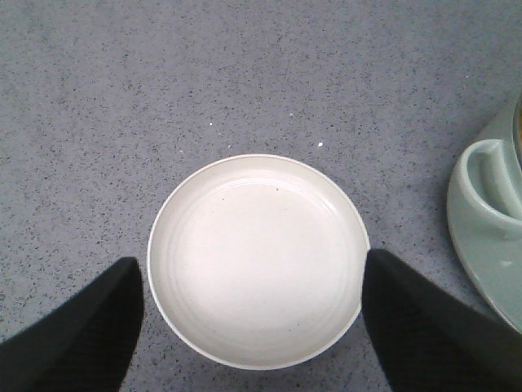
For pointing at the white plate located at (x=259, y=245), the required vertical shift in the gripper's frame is down.
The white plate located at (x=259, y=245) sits 25.8 centimetres from the gripper's fingertips.
